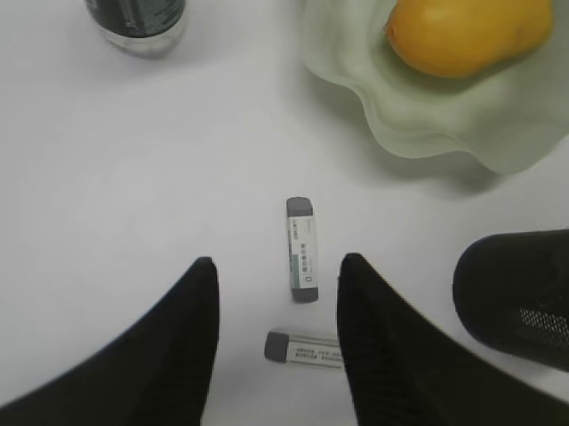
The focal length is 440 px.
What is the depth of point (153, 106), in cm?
27.4
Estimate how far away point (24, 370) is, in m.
0.241
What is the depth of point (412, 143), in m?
0.264
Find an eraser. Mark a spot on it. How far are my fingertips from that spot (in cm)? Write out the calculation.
Where the fingertips would meet: at (282, 288), depth ≈ 12.1 cm
Eraser: at (303, 252), depth ≈ 26.5 cm
Forward = object depth − fingertip depth = 26.5 − 12.1 = 14.4 cm
Right of the fingertips ≈ 1.2 cm
Down from the fingertips ≈ 0.8 cm
Total distance = √(forward² + right² + down²) = √(14.4² + 1.2² + 0.8²) = 14.5 cm
